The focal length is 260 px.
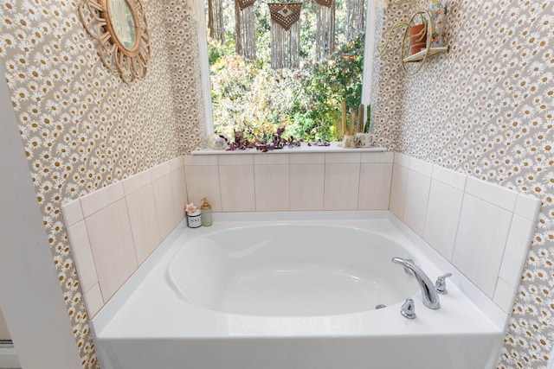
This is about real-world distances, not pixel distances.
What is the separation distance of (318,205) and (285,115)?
27.7 inches

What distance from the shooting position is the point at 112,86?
107 cm

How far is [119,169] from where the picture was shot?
111cm

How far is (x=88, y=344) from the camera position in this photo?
939 mm

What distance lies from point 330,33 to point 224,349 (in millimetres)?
1772

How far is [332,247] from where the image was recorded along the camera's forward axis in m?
1.88

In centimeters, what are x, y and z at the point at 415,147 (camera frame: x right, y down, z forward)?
(80, -22, 153)

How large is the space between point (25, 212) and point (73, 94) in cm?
39

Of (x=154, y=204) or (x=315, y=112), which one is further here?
(x=315, y=112)

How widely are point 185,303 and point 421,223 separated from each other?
4.21ft

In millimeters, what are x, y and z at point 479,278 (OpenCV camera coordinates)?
(805, 376, 1054)

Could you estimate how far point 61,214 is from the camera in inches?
32.0

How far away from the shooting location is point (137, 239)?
4.04 ft

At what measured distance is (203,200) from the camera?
188 centimetres

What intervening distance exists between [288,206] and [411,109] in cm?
99

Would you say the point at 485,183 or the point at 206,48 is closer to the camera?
the point at 485,183

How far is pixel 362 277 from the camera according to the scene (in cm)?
181

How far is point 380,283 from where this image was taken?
5.66ft

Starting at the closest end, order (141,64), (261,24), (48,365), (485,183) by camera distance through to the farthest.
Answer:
(48,365)
(485,183)
(141,64)
(261,24)

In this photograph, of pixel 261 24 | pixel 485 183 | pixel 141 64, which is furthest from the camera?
pixel 261 24

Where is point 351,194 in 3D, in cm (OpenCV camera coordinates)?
(52, 7, 187)

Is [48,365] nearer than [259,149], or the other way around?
[48,365]

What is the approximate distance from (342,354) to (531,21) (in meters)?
1.25
